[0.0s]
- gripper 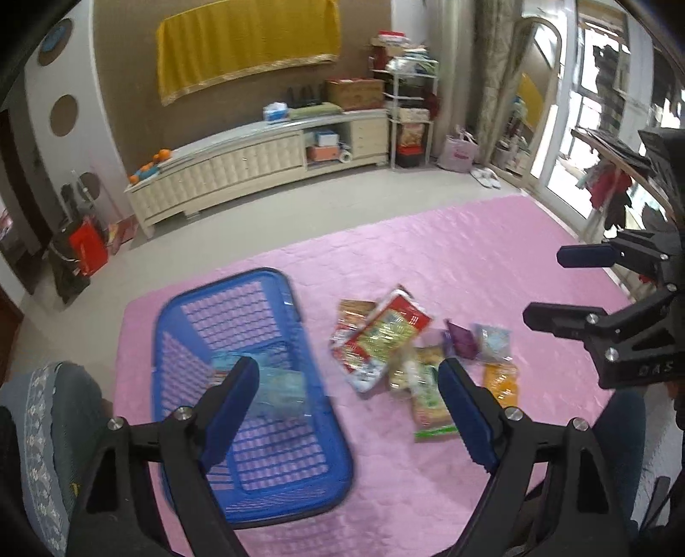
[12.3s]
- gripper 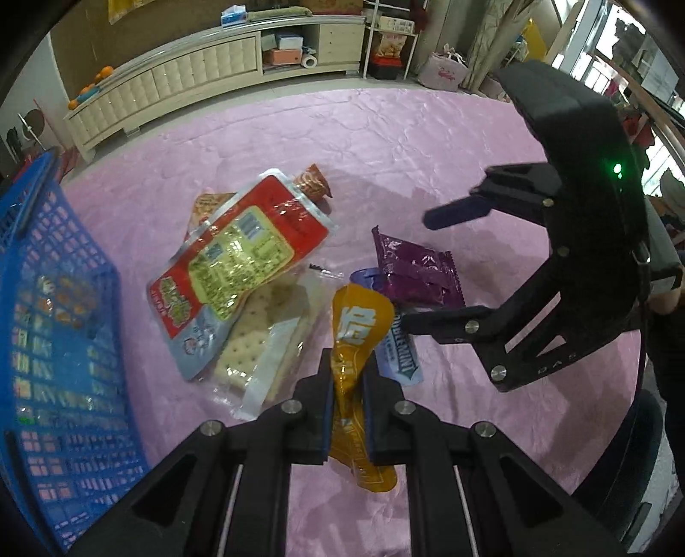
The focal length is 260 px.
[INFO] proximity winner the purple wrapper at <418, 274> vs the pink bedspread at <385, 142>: purple wrapper
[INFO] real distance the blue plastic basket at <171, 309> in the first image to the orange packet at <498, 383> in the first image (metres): 0.445
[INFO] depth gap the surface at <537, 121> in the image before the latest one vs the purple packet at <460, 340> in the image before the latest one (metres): 1.456
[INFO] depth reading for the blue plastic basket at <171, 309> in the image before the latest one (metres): 0.265
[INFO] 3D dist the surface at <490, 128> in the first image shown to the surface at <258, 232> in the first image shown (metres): 1.874
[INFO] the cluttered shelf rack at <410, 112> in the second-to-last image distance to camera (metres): 1.381
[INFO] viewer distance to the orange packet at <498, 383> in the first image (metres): 0.311
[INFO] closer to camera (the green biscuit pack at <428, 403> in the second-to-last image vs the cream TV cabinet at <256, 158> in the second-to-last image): green biscuit pack
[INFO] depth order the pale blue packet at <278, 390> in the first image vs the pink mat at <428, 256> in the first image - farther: pink mat
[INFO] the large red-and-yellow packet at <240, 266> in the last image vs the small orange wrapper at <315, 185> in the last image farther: small orange wrapper
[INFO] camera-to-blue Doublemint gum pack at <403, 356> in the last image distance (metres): 0.147
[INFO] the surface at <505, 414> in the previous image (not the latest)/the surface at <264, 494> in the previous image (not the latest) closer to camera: surface at <505, 414> in the previous image (not the latest)
